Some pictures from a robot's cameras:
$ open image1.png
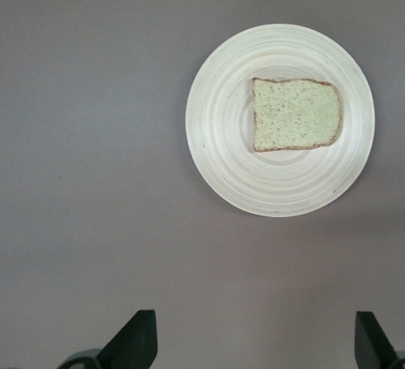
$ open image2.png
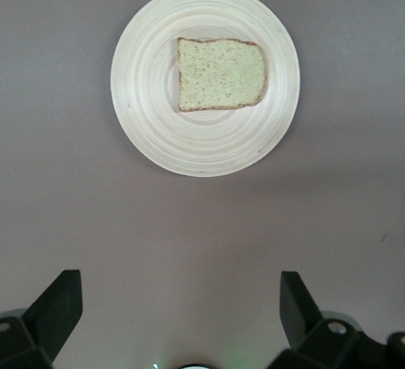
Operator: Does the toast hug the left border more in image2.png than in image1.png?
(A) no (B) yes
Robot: B
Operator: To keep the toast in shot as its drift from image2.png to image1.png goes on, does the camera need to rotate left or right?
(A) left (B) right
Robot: B
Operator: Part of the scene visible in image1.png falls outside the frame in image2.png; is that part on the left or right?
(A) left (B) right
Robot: A
